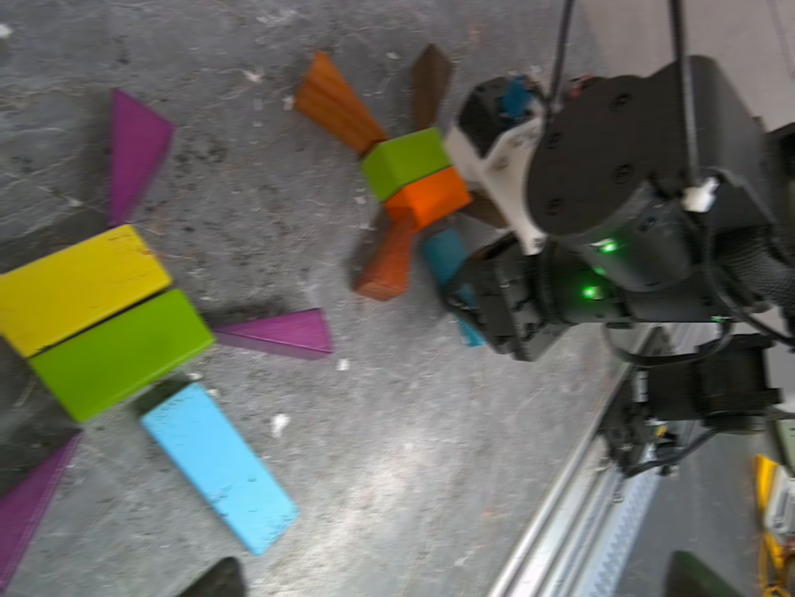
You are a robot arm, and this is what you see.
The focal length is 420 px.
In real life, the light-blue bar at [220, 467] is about 9 centimetres long.
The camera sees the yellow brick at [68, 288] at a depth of 17 centimetres.
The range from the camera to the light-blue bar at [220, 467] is 21 centimetres.
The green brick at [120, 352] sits 18 centimetres from the camera.
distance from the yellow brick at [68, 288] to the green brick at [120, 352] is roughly 3 centimetres
